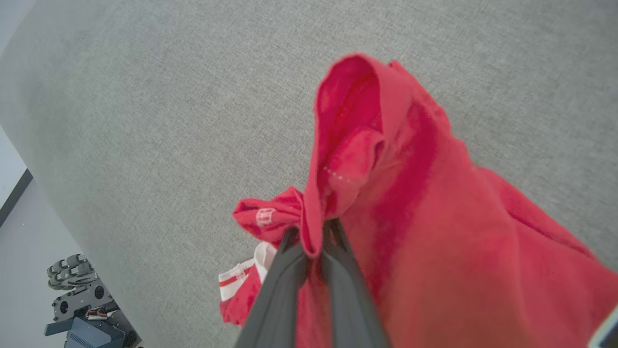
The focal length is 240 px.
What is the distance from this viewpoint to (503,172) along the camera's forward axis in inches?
5.29

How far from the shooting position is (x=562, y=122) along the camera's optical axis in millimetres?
134

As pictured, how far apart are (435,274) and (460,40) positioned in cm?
15.3

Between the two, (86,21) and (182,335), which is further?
(86,21)

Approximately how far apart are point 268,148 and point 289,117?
0.027 meters

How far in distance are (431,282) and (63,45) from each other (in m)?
0.450

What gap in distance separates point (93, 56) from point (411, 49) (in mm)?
320

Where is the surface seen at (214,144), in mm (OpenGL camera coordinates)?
(-73, 21, -183)

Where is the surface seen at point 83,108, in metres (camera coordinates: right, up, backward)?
(-0.237, 0.067, -0.240)

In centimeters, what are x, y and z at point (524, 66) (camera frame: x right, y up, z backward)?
(13.8, 6.8, -14.6)

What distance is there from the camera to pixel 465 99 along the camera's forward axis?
0.486 ft

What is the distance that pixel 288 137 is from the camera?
16.8 centimetres

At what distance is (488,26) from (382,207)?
14.7cm

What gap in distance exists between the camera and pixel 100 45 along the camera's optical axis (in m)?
0.248

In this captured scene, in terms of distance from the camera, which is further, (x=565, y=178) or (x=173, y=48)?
(x=173, y=48)

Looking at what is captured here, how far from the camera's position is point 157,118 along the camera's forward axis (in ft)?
0.671

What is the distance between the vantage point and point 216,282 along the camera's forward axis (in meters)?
0.171

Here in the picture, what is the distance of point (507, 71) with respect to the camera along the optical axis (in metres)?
0.148

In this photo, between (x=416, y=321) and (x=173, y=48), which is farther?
(x=173, y=48)

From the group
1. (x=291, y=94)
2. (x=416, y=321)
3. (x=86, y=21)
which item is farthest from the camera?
(x=86, y=21)

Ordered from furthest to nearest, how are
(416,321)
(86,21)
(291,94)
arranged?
(86,21) → (291,94) → (416,321)

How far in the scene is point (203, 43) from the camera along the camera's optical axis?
207mm

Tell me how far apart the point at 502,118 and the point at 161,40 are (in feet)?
0.942
